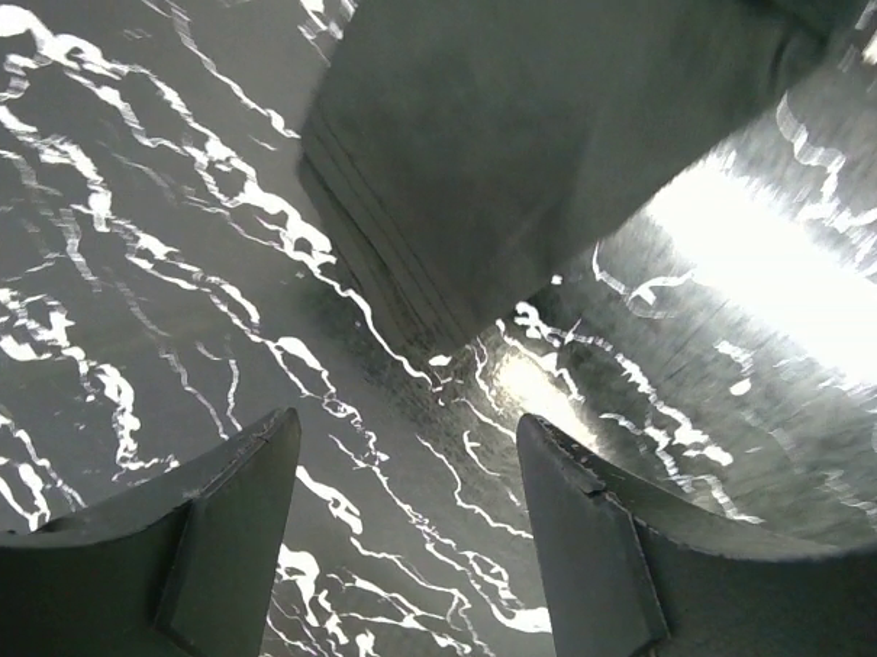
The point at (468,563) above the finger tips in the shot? No.
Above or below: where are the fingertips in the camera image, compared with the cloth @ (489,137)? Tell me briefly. The fingertips appear below the cloth @ (489,137) in the camera image.
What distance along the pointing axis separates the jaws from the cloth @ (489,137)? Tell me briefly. Approx. 152 mm.
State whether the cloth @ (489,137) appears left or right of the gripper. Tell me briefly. right
